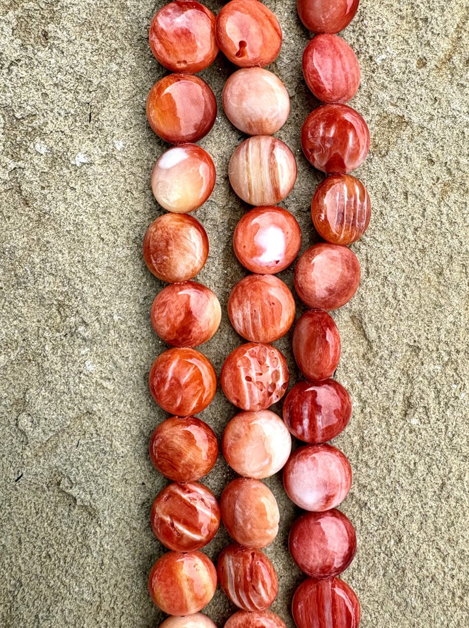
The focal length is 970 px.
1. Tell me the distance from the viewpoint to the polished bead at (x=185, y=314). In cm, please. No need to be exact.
approximately 16 cm
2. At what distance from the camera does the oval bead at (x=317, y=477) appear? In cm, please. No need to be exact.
approximately 17 cm
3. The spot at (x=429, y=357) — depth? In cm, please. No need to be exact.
approximately 18 cm
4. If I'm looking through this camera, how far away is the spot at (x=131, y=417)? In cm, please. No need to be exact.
approximately 17 cm
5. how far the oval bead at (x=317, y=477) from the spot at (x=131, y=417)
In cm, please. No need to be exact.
approximately 3 cm
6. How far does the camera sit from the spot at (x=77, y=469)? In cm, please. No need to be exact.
approximately 17 cm
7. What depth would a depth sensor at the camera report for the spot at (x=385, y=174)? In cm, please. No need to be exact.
approximately 18 cm
